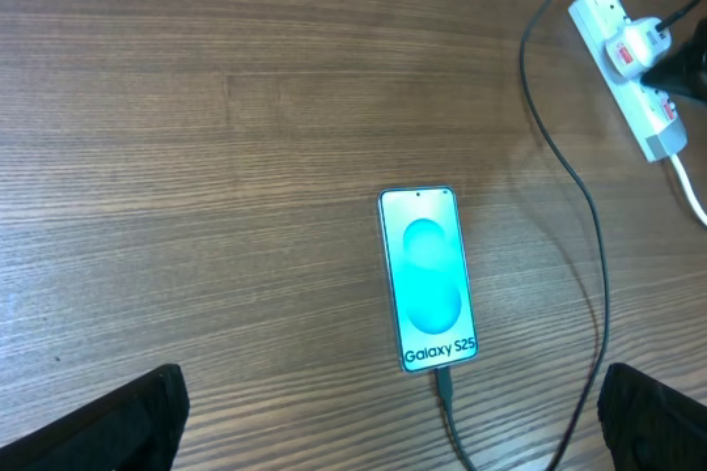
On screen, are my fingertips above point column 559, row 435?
yes
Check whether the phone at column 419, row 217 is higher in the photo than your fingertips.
yes
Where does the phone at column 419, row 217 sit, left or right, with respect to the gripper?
right
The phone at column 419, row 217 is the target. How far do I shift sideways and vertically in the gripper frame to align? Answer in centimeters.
1.9 to the right; 6.8 down
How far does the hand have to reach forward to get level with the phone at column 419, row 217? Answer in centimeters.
25.0
